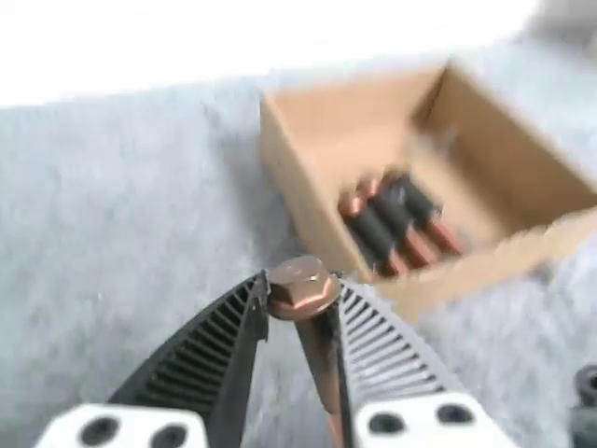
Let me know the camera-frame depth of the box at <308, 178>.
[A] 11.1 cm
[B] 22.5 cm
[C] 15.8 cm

[B]

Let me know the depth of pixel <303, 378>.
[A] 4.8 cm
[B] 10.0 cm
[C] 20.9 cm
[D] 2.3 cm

[C]

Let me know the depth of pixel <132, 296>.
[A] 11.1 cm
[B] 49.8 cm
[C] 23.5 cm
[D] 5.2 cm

[C]

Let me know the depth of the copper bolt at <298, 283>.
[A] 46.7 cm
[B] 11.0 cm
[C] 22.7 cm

[B]

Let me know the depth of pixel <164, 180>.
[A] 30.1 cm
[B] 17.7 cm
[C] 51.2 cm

[A]

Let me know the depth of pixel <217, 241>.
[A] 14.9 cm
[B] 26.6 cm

[B]

